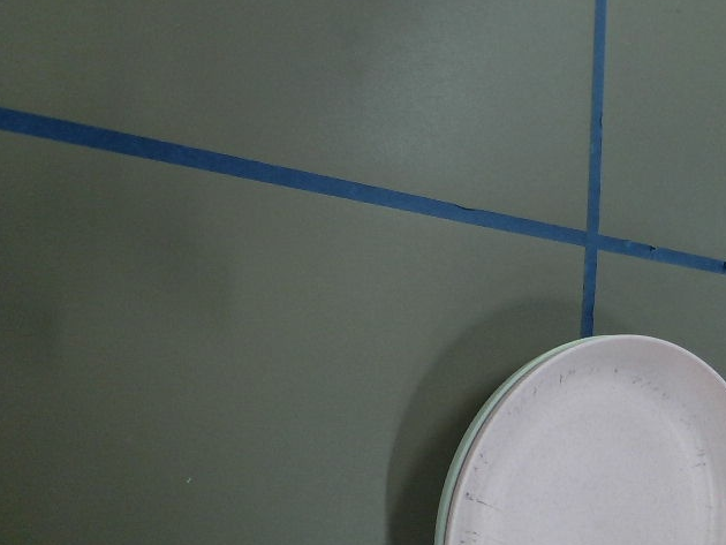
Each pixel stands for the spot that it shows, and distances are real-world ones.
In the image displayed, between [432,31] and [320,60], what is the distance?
2.92 inches

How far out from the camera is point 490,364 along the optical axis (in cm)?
31.4

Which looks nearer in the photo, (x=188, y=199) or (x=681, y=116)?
(x=188, y=199)

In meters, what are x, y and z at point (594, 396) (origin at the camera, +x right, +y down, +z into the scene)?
(0.135, 0.073, 0.312)

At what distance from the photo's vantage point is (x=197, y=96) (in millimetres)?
269

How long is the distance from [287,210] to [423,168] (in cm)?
8.4

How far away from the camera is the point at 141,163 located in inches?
10.18

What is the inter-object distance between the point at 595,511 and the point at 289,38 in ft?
1.041

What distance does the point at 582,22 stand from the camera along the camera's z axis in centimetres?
35.8

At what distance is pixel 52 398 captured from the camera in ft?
0.783

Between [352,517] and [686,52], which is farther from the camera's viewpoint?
[686,52]

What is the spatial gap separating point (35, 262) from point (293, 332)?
122mm

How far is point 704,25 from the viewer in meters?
0.400

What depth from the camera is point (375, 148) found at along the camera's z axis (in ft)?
0.984

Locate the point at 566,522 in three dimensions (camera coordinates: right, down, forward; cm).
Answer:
(11.5, 14.2, 30.2)

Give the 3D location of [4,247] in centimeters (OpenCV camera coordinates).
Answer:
(-15.9, -1.1, 23.7)

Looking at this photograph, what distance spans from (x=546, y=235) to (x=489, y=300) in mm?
59

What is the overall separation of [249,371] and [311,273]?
0.194ft

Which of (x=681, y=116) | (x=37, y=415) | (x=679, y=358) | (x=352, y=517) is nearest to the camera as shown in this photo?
(x=37, y=415)

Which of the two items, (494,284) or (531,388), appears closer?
(531,388)

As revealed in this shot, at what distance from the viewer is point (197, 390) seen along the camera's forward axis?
25.9cm

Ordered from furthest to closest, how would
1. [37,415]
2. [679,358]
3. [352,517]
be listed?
[679,358] → [352,517] → [37,415]

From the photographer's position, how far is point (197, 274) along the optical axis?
10.37 inches
